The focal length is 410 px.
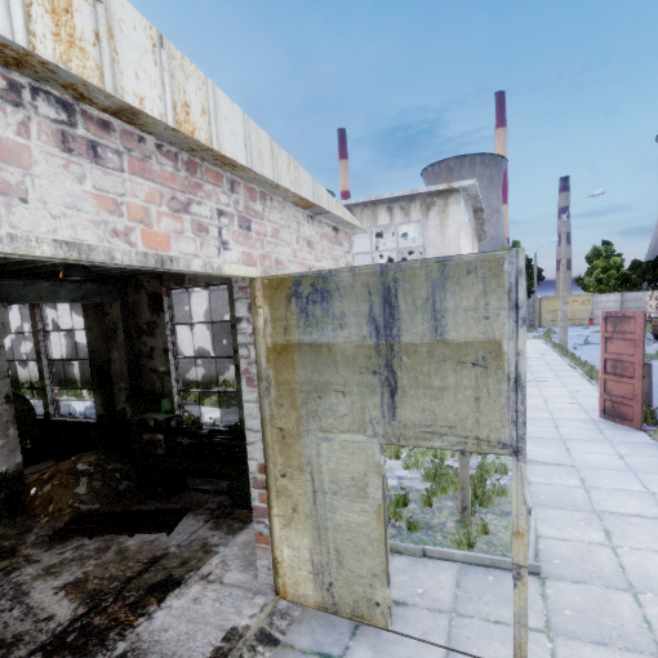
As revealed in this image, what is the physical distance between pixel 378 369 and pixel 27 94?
322 centimetres

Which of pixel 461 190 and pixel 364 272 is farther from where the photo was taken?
pixel 461 190

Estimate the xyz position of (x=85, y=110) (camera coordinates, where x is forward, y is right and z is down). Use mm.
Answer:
(2894, -1612, -1439)

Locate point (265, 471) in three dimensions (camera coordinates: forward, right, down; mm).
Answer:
(4800, -757, 1702)

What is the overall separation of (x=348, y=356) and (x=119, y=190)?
7.86 feet

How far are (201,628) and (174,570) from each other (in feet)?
4.37

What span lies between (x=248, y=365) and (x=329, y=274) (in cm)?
148

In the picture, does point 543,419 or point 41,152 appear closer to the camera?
point 41,152

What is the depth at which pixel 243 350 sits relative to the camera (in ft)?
15.8

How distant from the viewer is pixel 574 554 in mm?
5451

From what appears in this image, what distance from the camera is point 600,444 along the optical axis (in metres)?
9.60

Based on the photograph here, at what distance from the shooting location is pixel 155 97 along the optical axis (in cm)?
315

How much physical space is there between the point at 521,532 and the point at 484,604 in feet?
6.02

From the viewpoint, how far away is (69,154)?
9.05 ft

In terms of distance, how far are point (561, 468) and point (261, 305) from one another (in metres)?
7.44

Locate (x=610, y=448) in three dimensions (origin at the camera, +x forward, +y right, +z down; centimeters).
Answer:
(931, 657, 280)

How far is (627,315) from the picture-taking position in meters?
10.5

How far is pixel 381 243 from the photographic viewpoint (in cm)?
3098

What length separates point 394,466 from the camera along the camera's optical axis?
9.02 m

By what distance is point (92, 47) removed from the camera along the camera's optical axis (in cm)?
269

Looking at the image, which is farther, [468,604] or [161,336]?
[161,336]

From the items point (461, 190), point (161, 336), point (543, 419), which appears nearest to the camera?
point (161, 336)

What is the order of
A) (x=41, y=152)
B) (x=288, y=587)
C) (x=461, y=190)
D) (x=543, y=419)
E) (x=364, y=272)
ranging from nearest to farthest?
1. (x=41, y=152)
2. (x=364, y=272)
3. (x=288, y=587)
4. (x=543, y=419)
5. (x=461, y=190)
